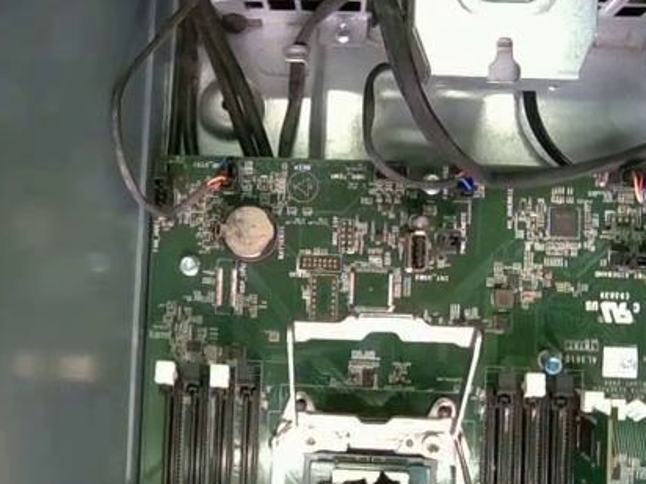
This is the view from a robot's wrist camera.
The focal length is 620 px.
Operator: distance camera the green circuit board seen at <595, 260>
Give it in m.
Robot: ~0.242 meters
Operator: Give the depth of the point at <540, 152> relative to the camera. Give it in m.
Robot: ~0.257 meters
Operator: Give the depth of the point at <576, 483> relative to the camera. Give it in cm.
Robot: ~23.1 centimeters
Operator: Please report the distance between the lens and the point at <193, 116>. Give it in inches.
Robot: ~10.4 inches
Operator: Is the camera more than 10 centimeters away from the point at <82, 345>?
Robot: yes
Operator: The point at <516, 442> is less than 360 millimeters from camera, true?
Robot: yes
